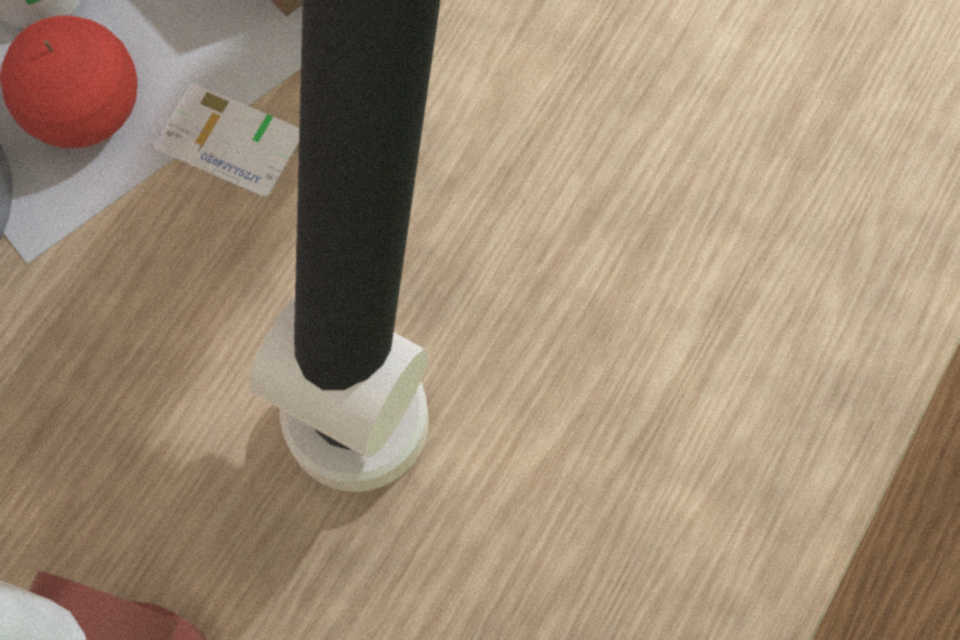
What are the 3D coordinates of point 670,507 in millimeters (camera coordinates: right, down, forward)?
(114, 112, 799)

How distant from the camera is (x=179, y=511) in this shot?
0.800 meters

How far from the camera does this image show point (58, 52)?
81.5 centimetres

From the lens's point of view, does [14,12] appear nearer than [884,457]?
No

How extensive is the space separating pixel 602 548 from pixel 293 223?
0.937ft

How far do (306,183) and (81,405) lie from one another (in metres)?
0.331

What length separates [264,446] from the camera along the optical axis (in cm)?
81.3

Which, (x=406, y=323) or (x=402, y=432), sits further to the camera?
(x=406, y=323)

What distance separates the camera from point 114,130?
33.59 inches

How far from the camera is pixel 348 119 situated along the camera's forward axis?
20.20 inches

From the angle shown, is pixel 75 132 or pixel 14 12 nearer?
pixel 75 132

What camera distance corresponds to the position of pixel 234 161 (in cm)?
87.5

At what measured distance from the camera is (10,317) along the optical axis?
84.1cm

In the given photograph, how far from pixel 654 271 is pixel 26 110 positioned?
0.404 m

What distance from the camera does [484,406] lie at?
0.820 m

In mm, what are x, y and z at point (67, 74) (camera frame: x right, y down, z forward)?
(-252, -150, 813)

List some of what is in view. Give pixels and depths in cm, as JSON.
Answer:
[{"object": "card", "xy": [228, 139], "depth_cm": 88.0}]

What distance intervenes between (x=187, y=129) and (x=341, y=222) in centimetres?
35.3
